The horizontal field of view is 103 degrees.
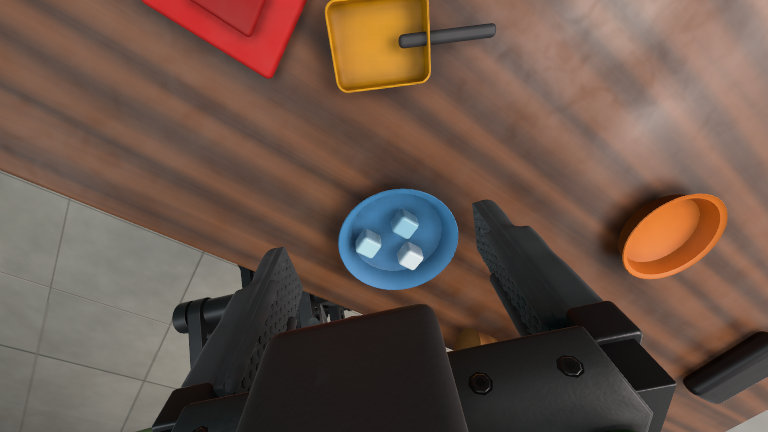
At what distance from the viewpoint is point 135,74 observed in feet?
0.90

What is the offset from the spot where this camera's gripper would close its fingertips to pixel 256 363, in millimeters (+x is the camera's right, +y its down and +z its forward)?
(-44, 36, -50)

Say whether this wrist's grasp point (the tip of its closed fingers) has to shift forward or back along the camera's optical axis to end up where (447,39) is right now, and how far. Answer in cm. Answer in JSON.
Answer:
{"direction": "forward", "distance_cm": 10.7}

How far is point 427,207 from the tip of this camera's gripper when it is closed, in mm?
210

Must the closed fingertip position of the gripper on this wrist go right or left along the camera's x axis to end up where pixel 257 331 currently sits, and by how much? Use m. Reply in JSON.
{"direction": "left", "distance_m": 0.044}

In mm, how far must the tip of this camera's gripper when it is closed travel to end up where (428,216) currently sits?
216

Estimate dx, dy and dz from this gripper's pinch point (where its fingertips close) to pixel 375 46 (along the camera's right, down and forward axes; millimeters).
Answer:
(-7, -170, 119)

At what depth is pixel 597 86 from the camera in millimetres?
311

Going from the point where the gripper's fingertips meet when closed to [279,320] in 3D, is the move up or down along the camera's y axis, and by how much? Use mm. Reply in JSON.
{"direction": "down", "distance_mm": 29}

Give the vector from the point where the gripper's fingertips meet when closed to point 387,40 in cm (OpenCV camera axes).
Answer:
(0.4, -17.4, 11.8)

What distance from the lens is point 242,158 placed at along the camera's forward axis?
31.8 cm

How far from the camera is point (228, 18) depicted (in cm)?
24.3

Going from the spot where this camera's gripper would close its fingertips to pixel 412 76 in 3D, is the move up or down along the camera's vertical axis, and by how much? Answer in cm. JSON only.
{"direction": "up", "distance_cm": 14.9}

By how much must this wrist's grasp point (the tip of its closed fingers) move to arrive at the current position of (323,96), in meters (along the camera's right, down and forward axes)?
(-0.058, -0.132, 0.138)

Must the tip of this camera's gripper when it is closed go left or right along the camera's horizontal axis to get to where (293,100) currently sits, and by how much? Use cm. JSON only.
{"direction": "left", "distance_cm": 8.7}

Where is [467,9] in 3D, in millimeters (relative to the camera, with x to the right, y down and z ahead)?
(74, -183, 270)

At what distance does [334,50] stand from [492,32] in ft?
0.46

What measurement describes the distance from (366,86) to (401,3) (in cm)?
7.3

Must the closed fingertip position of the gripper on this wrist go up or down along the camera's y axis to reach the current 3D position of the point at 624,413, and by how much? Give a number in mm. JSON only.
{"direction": "down", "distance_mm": 17}

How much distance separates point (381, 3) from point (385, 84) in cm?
6.4
